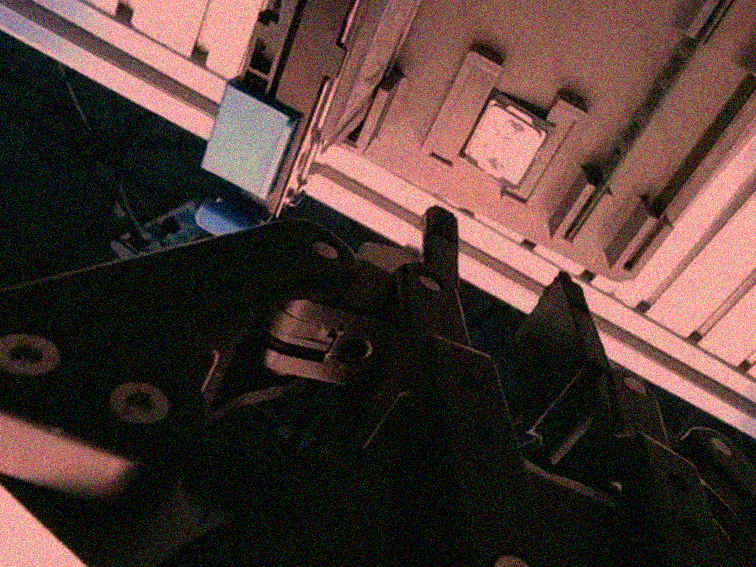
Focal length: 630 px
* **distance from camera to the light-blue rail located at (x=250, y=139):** 17.0 centimetres
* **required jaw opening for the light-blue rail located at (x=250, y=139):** 2.1 centimetres
